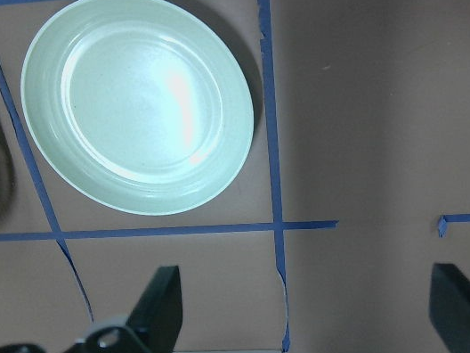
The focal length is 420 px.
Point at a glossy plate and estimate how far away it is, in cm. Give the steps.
Pixel: (136, 95)
Endpoints: (51, 18), (222, 189)
Size in pixels = sqrt((222 - 51)^2 + (189 - 18)^2) = 242 px
Physical size: about 19.3 cm
Distance from the camera = focal length * physical size / size in pixels = 420 * 19.3 / 242 = 33.5 cm
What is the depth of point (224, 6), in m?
0.33
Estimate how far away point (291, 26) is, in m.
0.34
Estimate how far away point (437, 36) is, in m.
0.34
